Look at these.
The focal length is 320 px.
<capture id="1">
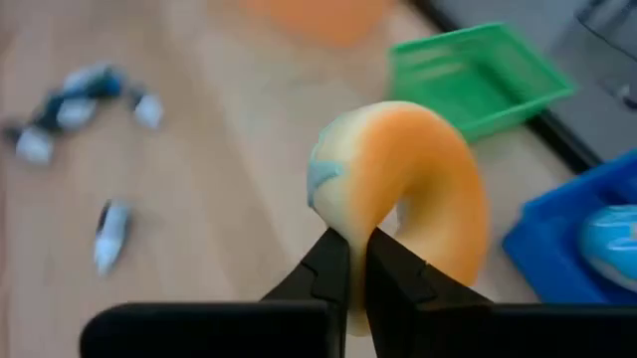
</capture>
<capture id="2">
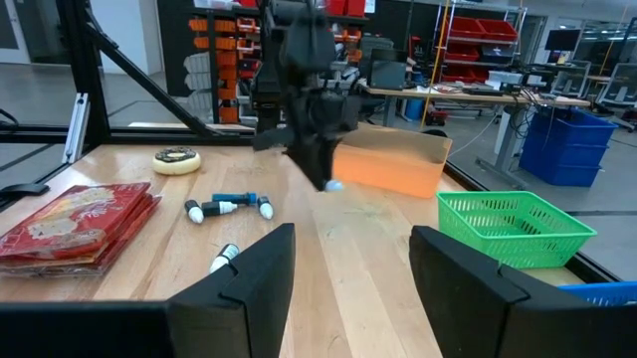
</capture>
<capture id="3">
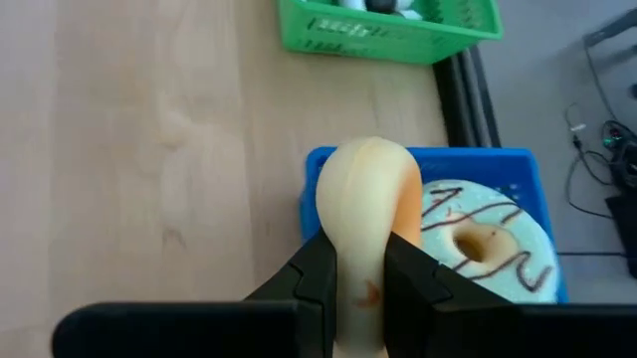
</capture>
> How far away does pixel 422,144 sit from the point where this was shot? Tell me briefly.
The z-distance from the camera to pixel 422,144 is 246 mm.
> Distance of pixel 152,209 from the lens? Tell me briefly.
Pixel 152,209 has a depth from the camera of 169 mm.
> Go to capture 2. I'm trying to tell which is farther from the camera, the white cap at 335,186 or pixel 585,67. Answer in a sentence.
Comparing how far the white cap at 335,186 and pixel 585,67 are from the camera, the farther is pixel 585,67.
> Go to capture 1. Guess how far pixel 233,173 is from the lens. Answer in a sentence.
Seen from the camera, pixel 233,173 lies at a depth of 290 mm.
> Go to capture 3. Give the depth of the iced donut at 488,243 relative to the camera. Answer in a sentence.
From the lens, the iced donut at 488,243 is about 153 mm away.
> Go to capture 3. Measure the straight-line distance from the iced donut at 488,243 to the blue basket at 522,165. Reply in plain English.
Straight-line distance, the iced donut at 488,243 to the blue basket at 522,165: 77 mm.
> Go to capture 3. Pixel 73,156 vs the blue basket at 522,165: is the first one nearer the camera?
Yes.
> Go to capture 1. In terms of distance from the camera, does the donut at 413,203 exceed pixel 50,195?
No.
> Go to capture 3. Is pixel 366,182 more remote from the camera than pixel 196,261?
No.
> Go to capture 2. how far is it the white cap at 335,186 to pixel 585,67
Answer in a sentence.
Pixel 585,67 lies at a distance from the white cap at 335,186 of about 4820 mm.
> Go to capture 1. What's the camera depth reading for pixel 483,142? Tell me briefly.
Pixel 483,142 is at a depth of 337 mm.
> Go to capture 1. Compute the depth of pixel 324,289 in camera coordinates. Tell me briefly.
Pixel 324,289 is at a depth of 63 mm.
